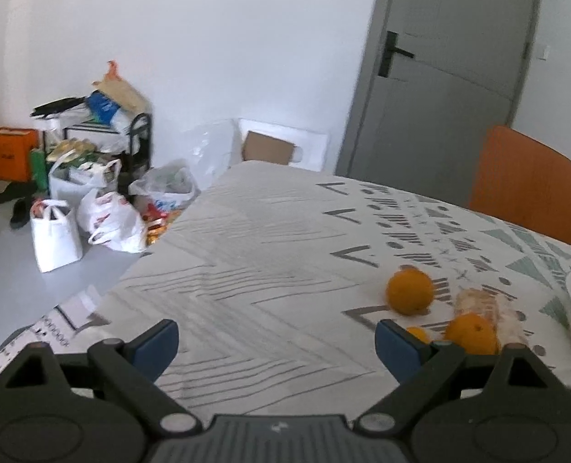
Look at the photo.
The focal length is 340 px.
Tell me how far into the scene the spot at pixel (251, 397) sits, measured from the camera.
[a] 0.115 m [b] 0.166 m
b
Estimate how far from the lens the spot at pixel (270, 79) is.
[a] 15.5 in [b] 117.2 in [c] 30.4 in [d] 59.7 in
d
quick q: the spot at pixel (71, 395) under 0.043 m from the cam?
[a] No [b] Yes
a
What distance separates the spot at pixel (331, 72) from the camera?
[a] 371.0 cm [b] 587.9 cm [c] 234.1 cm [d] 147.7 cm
d
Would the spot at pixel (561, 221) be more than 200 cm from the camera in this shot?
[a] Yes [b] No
b
